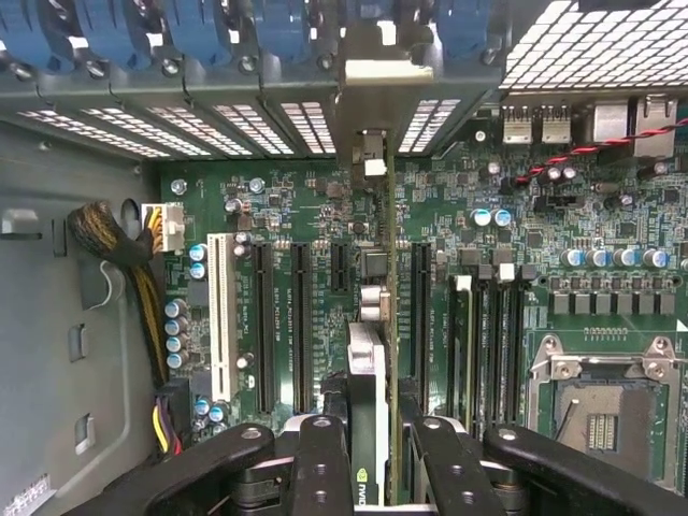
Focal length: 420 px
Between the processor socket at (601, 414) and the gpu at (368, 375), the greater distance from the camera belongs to the processor socket.
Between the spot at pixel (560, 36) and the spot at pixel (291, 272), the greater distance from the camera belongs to the spot at pixel (291, 272).
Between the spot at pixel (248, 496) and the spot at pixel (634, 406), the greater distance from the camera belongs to the spot at pixel (634, 406).
